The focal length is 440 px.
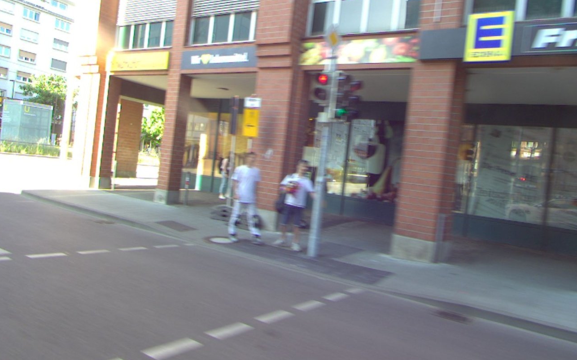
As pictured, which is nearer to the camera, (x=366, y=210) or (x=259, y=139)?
(x=259, y=139)

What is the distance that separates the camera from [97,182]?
1463 centimetres

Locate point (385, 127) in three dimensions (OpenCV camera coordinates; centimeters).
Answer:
(292, -153, 1321)

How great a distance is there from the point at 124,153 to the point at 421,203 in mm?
15356

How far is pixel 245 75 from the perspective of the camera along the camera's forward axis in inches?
456

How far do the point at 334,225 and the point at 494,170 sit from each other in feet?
14.6

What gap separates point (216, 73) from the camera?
11.9 meters

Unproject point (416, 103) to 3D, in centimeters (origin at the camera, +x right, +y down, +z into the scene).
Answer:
(247, -143, 852)

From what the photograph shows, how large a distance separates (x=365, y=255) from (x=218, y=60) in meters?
6.38

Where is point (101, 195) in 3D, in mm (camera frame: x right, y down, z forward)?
(-5588, 443, 13383)

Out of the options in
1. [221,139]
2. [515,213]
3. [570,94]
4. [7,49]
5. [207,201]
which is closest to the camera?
[570,94]

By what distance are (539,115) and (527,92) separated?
1705 millimetres

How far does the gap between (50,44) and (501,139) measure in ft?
219

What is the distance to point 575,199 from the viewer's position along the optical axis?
10.5m

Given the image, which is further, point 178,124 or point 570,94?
point 178,124

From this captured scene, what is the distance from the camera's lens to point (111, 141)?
14857 millimetres

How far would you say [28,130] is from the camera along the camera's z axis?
41086 mm

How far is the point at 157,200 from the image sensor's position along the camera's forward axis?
12.9m

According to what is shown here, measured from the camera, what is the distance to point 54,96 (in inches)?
1969

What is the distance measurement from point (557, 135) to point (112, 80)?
13147 mm

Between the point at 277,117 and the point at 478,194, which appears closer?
the point at 277,117

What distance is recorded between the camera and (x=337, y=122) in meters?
8.01

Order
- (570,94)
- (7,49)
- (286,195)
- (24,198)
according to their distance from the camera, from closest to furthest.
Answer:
(286,195) → (570,94) → (24,198) → (7,49)
